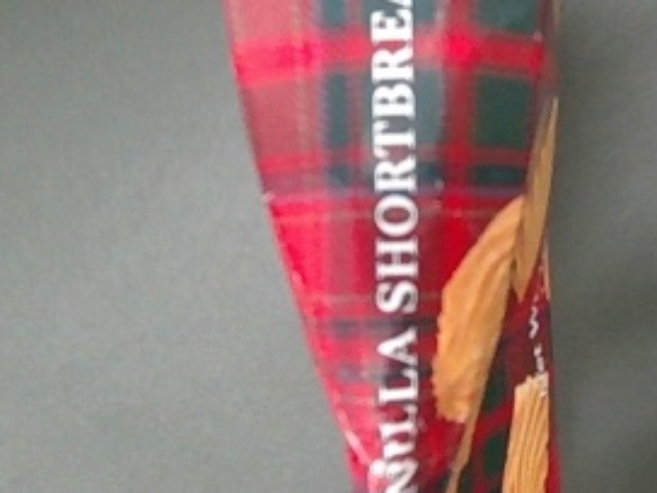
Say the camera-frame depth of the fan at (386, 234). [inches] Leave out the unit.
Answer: not in the image
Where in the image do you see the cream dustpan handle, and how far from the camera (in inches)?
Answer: not visible
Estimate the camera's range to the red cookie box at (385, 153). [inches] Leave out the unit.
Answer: 3.8
